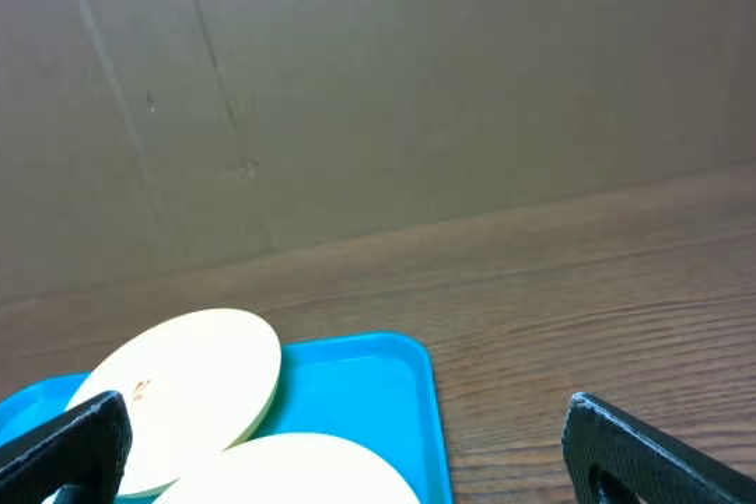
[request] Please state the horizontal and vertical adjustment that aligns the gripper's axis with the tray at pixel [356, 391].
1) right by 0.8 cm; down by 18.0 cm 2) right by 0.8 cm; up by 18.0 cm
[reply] 1) right by 0.8 cm; down by 18.0 cm
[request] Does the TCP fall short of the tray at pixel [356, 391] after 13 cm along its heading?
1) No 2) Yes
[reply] 2) Yes
